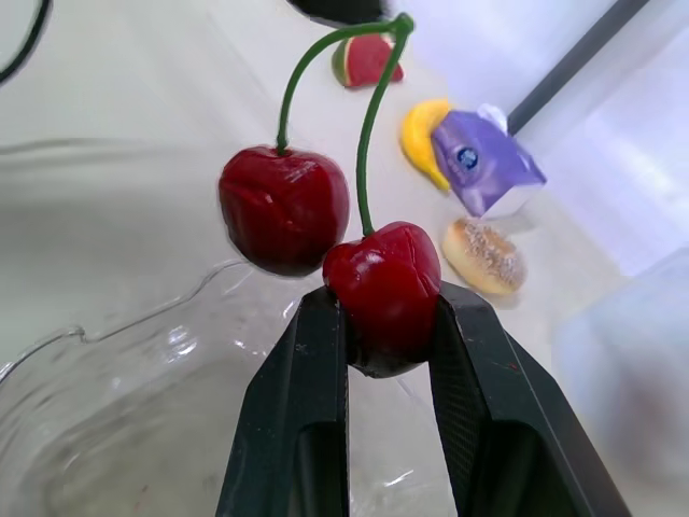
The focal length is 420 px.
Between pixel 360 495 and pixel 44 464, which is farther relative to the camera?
pixel 360 495

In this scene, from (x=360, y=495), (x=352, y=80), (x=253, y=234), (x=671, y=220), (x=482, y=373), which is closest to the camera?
(x=482, y=373)

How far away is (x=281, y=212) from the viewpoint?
9.0 centimetres

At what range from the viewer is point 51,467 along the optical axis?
0.18 meters

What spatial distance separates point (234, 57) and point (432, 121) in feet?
0.78

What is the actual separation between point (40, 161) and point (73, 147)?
0.93 inches

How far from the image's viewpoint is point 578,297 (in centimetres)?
47.9

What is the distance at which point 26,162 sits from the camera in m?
0.25

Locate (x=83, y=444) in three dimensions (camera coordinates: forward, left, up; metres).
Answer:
(0.185, 0.115, -0.082)

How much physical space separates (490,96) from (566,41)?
14.2 centimetres

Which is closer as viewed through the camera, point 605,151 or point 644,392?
point 644,392

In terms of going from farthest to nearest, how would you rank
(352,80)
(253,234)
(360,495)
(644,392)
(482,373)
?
(352,80) > (644,392) > (360,495) > (253,234) > (482,373)

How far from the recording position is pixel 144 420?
201 millimetres

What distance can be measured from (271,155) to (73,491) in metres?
0.17

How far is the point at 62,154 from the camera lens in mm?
267

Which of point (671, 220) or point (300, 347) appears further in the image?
point (671, 220)

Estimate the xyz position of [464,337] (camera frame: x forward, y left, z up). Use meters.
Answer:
(0.070, -0.020, -0.013)

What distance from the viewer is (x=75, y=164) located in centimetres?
26.8

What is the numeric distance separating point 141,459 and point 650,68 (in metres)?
0.79

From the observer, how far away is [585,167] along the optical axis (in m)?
0.70

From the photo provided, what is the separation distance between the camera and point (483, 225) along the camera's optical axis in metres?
0.41

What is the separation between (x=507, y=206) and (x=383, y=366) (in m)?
0.45

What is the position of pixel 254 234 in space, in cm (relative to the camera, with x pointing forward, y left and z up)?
(9.5, 2.0, 0.6)
